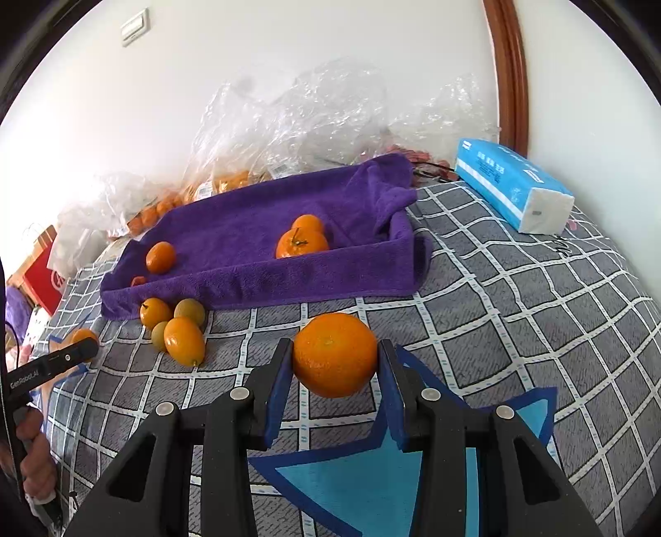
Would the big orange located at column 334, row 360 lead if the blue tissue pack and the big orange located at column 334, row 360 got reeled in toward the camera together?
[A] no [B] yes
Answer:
B
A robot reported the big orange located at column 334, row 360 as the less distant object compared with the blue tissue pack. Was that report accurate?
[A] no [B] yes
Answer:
B
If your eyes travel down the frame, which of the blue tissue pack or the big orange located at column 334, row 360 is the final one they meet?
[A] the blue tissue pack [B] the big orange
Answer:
B
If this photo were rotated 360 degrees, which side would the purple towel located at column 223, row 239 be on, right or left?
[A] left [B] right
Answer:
A
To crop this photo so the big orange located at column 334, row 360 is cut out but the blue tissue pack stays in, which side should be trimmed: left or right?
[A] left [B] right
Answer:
A
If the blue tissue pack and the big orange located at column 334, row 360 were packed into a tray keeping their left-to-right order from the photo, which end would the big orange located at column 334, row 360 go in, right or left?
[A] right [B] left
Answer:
B
